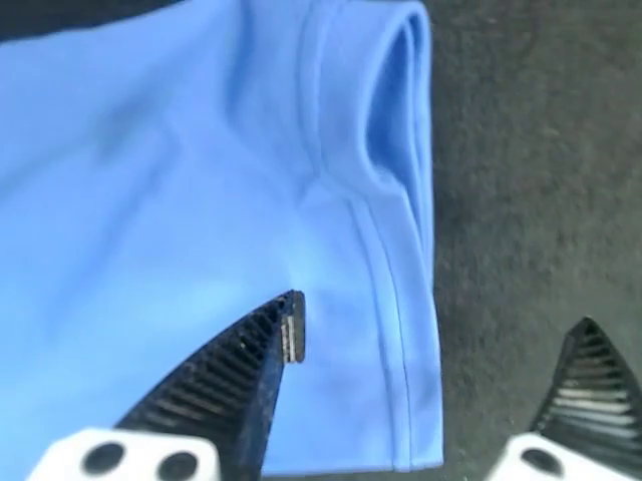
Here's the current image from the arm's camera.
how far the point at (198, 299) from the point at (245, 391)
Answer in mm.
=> 69 mm
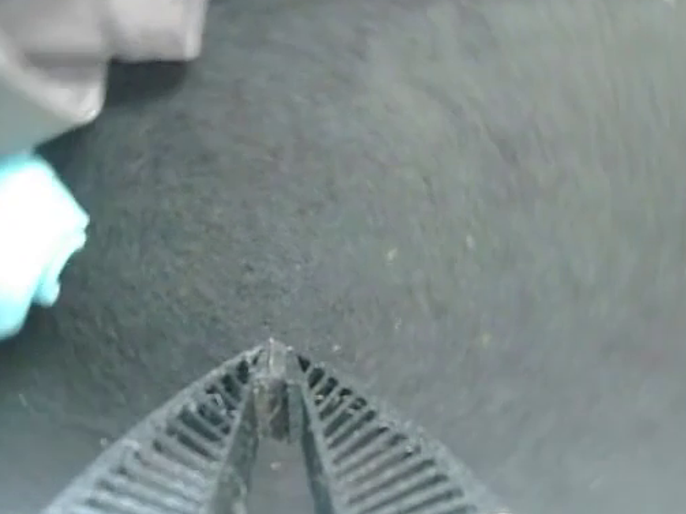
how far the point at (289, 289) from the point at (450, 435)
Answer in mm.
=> 54 mm
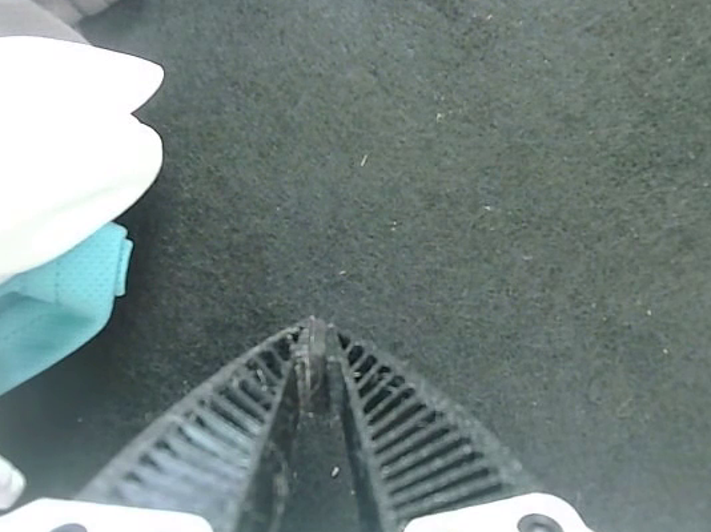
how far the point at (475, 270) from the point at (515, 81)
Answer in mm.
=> 49 mm
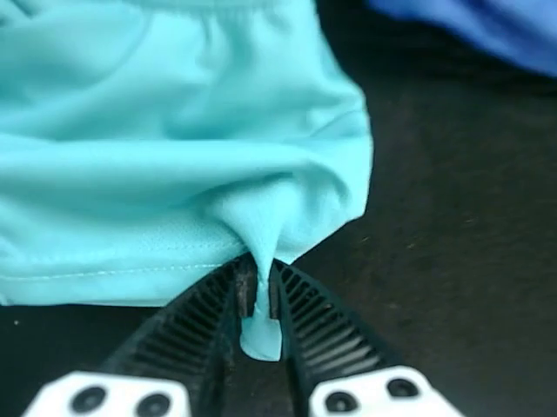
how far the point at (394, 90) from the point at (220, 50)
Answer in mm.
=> 70 mm
